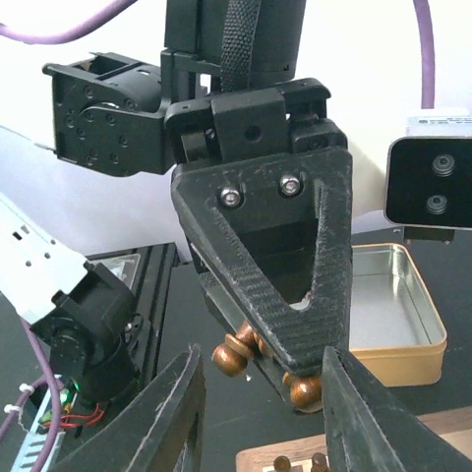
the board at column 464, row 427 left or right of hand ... right
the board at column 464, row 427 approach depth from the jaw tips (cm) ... 15.3
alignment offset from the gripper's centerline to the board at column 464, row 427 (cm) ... right 17.6, then down 21.6
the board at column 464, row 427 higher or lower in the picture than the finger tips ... lower
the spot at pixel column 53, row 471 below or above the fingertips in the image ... below
